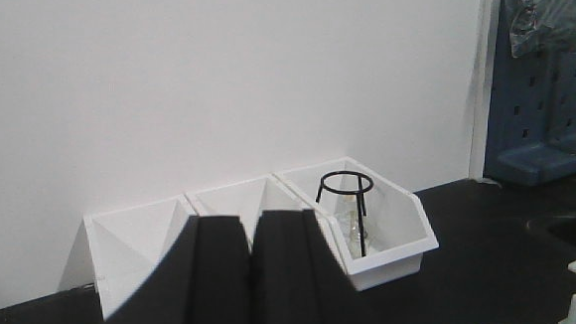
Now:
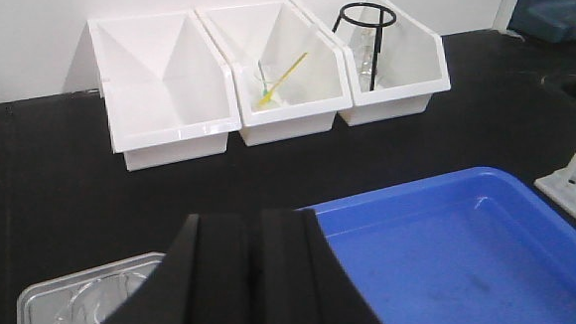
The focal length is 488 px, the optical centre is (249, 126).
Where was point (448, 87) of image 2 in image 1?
[436, 245]
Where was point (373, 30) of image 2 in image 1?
[354, 197]
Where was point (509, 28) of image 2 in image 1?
[485, 176]
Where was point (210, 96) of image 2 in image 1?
hidden
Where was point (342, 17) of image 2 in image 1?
[323, 187]
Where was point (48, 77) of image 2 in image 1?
[44, 277]
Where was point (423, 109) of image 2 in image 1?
[417, 269]
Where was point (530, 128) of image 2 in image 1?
[527, 278]
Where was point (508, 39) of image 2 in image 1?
[486, 187]
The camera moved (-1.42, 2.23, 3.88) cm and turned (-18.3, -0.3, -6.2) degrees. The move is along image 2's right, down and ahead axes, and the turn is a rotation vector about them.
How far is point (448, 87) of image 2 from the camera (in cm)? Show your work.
In image 1: (436, 245)
Lens distortion: small
With the camera's turn undone = (436, 245) rotated by (18.3, 0.3, 6.2) degrees = (428, 106)
Disparity in x = 428 - 448 = -20 px
Pixels from centre = 428 - 249 = 179 px
Depth = (focal length * move right - pixels from centre * move ahead) / disparity = (488 * (-1.42) - 179 * 3.88) / (-20) = (-692.96 - 694.52) / (-20) = -1387.48 / (-20) = 69.4 cm
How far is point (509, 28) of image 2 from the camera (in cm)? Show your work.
In image 1: (485, 176)
Lens distortion: small
With the camera's turn undone = (485, 176) rotated by (18.3, 0.3, 6.2) degrees = (492, 45)
Disparity in x = 492 - 509 = -17 px
Pixels from centre = 492 - 249 = 243 px
Depth = (focal length * move right - pixels from centre * move ahead) / disparity = (488 * (-1.42) - 243 * 3.88) / (-17) = (-692.96 - 942.84) / (-17) = -1635.8 / (-17) = 96.2 cm
